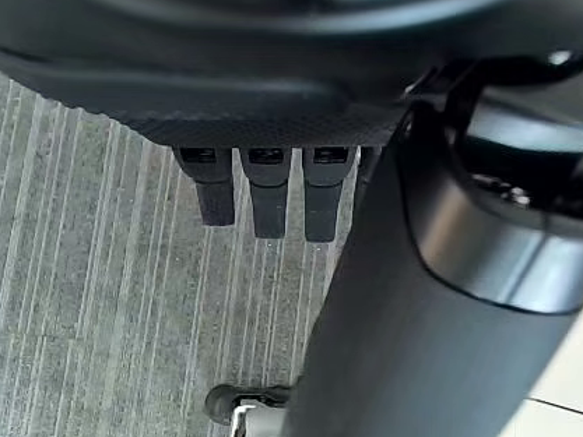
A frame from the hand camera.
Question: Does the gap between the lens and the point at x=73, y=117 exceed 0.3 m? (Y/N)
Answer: Y.

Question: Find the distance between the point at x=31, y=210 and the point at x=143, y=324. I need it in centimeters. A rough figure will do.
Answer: About 24 cm.

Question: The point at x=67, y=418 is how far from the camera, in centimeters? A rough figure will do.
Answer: About 60 cm.

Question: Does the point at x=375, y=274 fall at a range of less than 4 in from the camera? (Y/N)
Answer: Y.

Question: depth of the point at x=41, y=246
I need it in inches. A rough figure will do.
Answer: About 25 in.

